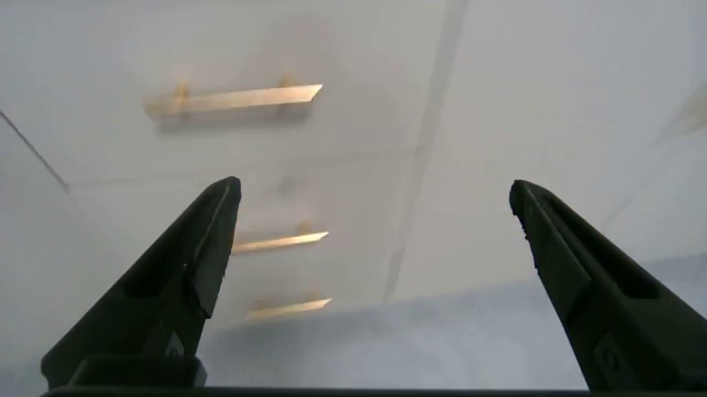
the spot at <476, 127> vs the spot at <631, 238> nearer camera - The spot at <476, 127>.
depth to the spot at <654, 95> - 45 cm.
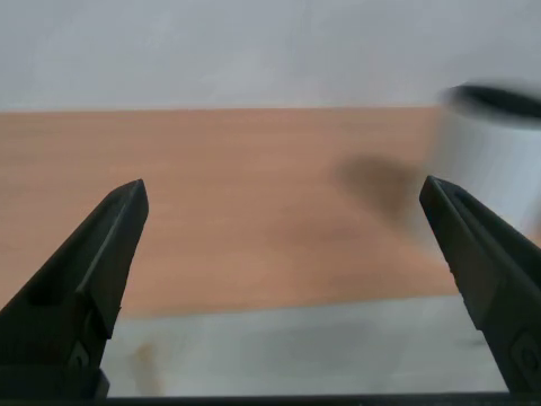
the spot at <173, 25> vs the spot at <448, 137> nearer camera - The spot at <448, 137>.
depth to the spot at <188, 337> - 42 cm.
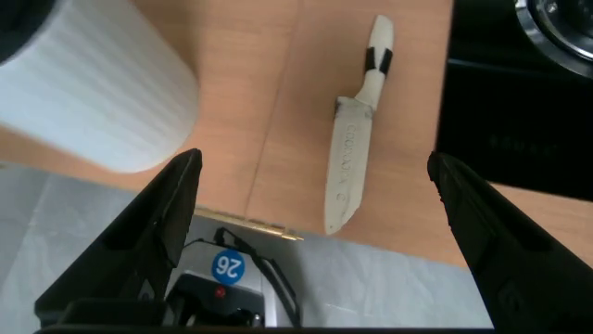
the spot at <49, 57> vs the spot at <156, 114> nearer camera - The spot at <49, 57>.
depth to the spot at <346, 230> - 32 cm.
